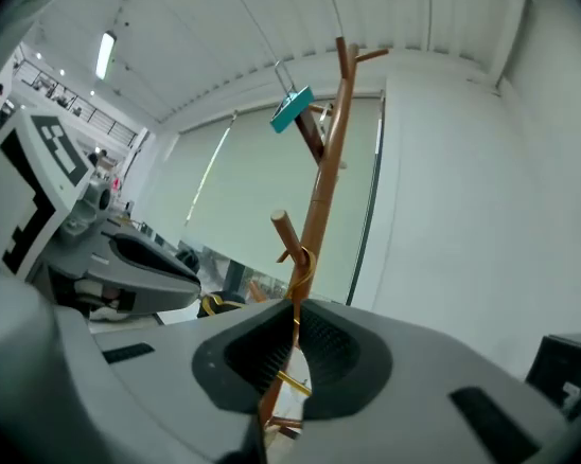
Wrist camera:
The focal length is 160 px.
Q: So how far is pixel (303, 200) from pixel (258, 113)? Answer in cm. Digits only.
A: 134.4
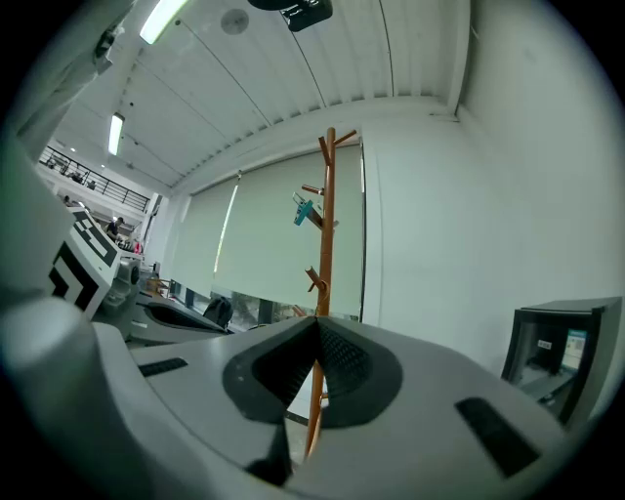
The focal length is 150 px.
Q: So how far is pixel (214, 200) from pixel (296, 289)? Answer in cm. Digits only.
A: 207.3
